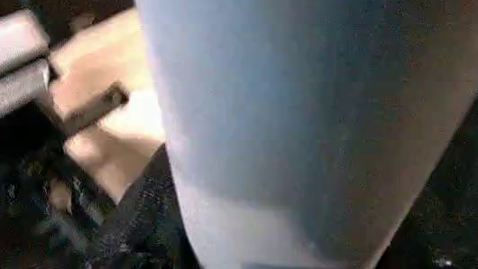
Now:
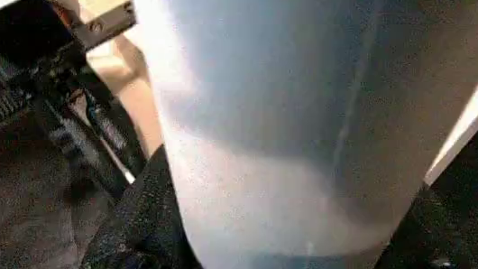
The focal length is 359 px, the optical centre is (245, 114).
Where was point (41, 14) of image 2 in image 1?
[30, 110]
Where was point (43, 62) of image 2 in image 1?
[30, 156]
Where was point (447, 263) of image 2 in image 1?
on the gripper
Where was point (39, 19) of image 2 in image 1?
[27, 115]
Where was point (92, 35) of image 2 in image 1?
[74, 126]
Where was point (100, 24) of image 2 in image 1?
[81, 115]
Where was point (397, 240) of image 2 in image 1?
on the gripper
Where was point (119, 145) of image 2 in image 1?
hidden
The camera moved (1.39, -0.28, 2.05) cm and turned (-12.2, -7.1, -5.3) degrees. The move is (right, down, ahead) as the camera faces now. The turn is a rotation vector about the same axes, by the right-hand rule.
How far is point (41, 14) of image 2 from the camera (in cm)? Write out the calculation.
Match in image 1: (30, 110)
Lens distortion: small
With the camera's turn undone = (30, 110) rotated by (12.2, 7.1, 5.3) degrees = (86, 17)
Disparity in x = 86 - 41 = 45 px
Pixels from centre = 86 - 245 = -159 px
Depth = (focal length × move right - pixels from centre × move ahead) / disparity = (359 × 1.39 - (-159) × 2.05) / 45 = (499.01 - (-325.95)) / 45 = 824.96 / 45 = 18.3 cm
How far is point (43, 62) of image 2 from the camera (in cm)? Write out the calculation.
Match in image 1: (30, 156)
Lens distortion: small
With the camera's turn undone = (30, 156) rotated by (12.2, 7.1, 5.3) degrees = (87, 62)
Disparity in x = 87 - 43 = 44 px
Pixels from centre = 87 - 245 = -158 px
Depth = (focal length × move right - pixels from centre × move ahead) / disparity = (359 × 1.39 - (-158) × 2.05) / 44 = (499.01 - (-323.9)) / 44 = 822.91 / 44 = 18.7 cm
